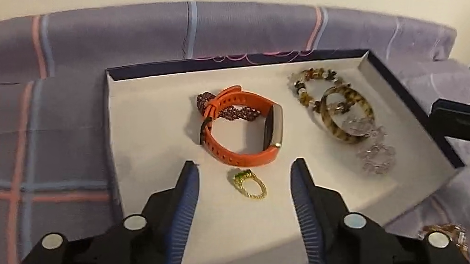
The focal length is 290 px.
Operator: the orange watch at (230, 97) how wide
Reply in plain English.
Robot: Approximately 6.4 cm.
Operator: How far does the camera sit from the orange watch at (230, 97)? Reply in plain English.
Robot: Around 23.9 cm.
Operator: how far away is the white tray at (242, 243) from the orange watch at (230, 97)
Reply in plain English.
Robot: 11.8 cm or so.
